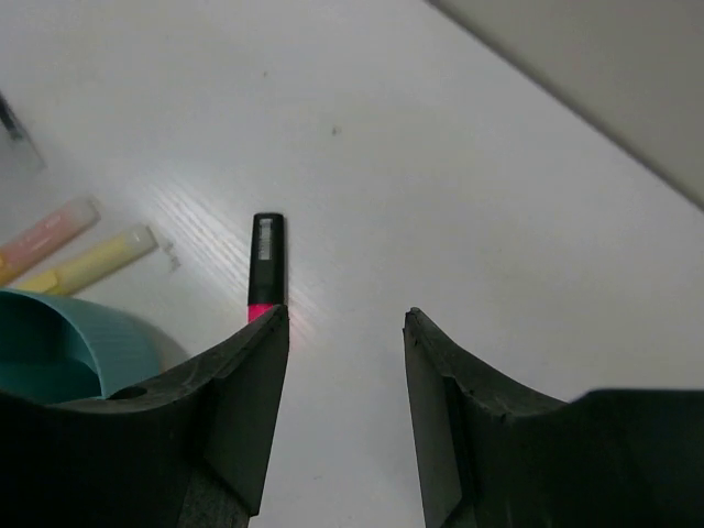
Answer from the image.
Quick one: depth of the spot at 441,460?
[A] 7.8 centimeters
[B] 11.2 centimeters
A
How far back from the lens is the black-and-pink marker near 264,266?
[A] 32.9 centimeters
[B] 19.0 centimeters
A
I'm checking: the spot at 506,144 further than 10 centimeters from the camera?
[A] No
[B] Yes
B
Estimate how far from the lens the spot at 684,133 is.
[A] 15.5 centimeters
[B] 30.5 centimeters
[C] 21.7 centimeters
B
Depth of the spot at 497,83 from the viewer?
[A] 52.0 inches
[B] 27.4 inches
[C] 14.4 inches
C
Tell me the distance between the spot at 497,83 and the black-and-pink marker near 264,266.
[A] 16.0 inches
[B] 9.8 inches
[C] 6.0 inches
B
